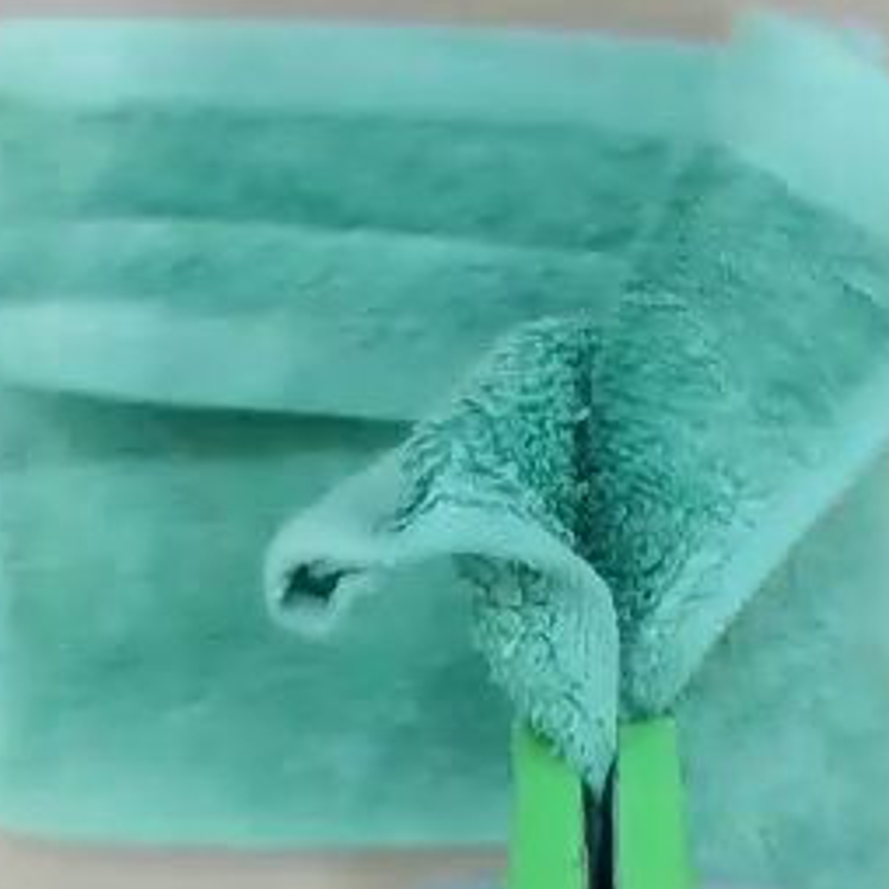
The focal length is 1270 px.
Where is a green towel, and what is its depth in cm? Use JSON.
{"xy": [271, 211], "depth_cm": 24.6}
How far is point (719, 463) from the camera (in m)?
0.14
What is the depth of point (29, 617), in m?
0.24
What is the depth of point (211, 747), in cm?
24.8
